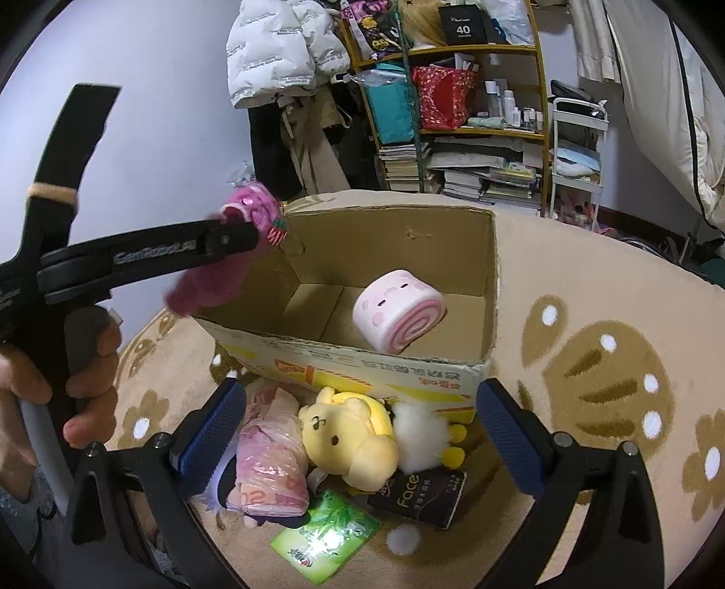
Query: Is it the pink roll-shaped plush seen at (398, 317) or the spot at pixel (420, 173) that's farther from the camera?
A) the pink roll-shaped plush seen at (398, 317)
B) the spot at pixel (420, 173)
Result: B
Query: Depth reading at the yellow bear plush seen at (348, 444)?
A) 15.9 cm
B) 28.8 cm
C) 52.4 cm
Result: A
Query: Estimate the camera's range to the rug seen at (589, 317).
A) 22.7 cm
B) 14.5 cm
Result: A
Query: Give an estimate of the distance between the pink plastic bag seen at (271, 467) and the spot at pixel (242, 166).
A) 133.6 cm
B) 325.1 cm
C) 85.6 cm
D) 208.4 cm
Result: A
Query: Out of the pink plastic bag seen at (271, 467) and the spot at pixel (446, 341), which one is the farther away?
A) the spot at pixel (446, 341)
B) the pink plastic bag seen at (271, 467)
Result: A
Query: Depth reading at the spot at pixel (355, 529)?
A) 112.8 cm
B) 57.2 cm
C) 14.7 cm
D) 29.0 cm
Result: C
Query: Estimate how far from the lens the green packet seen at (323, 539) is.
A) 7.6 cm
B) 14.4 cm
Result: B
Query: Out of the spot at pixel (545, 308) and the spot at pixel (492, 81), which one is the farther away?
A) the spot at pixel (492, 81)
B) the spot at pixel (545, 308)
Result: A
